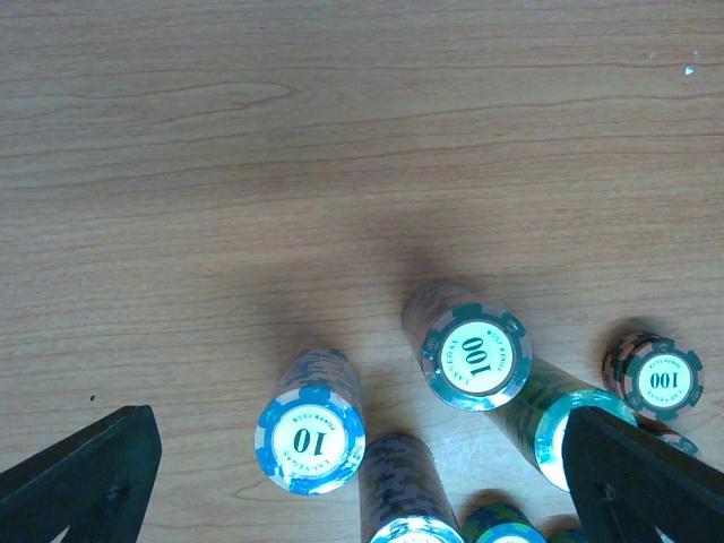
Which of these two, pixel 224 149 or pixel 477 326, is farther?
pixel 224 149

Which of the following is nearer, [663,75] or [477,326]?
[477,326]

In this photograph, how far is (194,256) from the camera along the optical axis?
22.1 centimetres

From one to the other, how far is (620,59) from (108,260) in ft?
0.906

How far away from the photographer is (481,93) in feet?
0.719

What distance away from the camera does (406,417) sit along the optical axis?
0.748ft

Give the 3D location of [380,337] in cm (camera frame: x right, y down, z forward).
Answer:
(1.2, 3.2, 22.5)

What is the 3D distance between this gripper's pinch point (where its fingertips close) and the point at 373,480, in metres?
0.113

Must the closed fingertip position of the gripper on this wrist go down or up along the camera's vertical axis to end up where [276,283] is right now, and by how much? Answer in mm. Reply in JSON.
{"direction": "up", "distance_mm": 30}

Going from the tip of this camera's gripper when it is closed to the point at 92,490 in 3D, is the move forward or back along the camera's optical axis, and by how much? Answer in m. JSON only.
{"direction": "back", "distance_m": 0.022}

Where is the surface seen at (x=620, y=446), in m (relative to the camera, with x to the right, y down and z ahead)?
(0.045, 0.029, 0.074)

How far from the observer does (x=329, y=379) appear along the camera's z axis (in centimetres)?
17.1

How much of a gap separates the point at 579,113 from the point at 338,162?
4.87 inches

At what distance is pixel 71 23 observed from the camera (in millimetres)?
214

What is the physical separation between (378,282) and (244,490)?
0.128m

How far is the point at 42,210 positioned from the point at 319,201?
0.138 meters

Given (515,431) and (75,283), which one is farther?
(75,283)

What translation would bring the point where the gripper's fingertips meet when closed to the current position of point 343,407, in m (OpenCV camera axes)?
(-0.006, 0.013, 0.062)

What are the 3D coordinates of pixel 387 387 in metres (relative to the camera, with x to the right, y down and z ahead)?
(0.015, 0.058, 0.227)

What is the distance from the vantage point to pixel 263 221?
0.724 feet

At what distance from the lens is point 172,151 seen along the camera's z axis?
218mm

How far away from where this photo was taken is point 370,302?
0.224 meters

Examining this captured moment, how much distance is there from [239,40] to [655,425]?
289 mm

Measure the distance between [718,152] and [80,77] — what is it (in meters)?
0.322

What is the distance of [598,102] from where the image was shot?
0.221m
